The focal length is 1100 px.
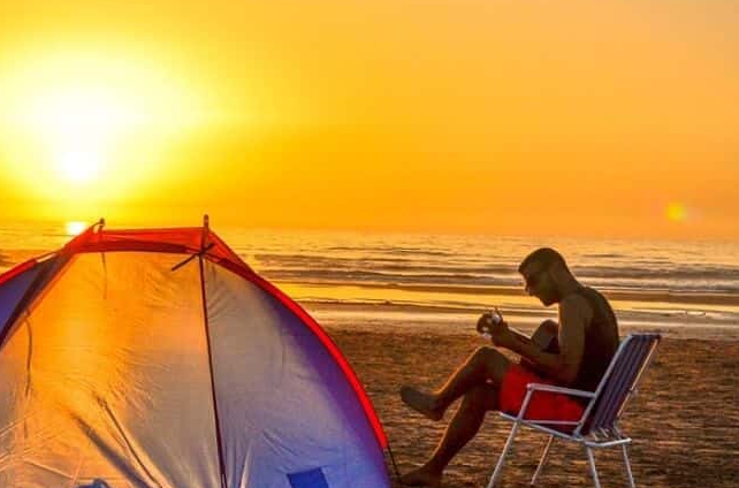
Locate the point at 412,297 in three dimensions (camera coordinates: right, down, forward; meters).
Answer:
(1.14, 1.42, 29.40)

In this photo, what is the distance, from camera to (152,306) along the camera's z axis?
22.5 ft

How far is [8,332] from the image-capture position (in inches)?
264

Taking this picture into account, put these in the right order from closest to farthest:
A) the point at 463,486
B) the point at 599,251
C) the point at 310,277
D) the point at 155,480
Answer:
the point at 155,480
the point at 463,486
the point at 310,277
the point at 599,251

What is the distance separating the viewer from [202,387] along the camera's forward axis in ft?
21.9

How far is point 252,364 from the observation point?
6848mm

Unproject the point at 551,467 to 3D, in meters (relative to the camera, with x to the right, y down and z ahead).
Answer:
(1.40, 1.72, 8.58)

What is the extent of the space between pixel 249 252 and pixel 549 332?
49.0 metres

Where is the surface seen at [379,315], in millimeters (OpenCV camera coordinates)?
(202, 1510, 23164)

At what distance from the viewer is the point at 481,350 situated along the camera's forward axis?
7.47m

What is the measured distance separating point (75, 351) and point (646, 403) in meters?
7.37

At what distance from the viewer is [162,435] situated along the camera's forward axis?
21.5 feet

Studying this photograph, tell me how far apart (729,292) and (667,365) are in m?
23.3

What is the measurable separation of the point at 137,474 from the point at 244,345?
3.31 feet

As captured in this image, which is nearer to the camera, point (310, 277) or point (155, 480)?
point (155, 480)

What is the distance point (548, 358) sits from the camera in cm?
723

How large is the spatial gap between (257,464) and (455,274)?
3589 cm

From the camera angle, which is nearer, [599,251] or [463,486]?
[463,486]

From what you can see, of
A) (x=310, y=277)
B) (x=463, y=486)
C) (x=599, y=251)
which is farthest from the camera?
(x=599, y=251)

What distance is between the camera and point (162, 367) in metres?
6.72

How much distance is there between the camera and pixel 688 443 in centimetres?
985

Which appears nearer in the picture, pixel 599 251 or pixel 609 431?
pixel 609 431

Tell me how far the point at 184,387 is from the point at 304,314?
0.92 metres
